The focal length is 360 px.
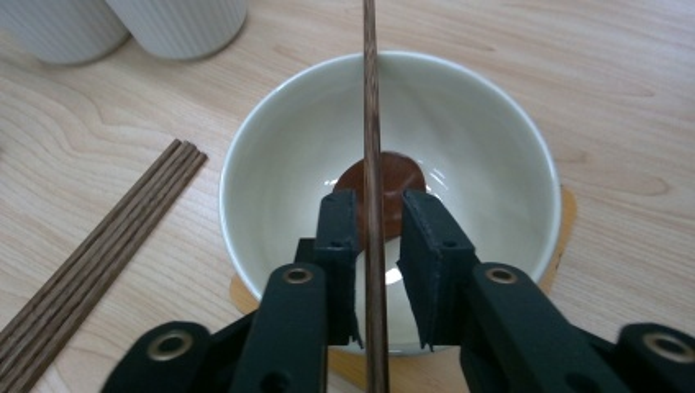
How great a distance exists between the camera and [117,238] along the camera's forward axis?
7.78 inches

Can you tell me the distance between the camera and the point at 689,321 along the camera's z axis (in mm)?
162

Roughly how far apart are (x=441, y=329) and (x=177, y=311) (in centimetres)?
15.4

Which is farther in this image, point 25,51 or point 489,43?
point 25,51

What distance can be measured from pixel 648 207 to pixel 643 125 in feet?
0.18

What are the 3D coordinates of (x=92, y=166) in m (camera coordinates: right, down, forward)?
(-0.162, -0.019, 0.225)

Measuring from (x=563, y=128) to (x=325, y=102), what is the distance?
0.15m

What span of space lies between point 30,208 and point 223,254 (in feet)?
0.43

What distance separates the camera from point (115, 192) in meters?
0.21

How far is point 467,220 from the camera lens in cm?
17.0

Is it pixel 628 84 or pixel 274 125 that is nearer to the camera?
pixel 274 125

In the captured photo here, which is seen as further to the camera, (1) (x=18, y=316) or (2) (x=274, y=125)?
(1) (x=18, y=316)

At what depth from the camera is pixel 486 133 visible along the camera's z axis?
15.3 centimetres

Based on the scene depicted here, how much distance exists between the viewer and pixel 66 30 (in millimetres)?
238

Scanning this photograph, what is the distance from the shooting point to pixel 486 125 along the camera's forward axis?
151 millimetres

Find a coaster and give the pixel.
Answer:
(566, 216)

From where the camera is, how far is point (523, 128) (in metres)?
0.13

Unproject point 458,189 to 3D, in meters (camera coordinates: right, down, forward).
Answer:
(0.055, -0.003, 0.176)
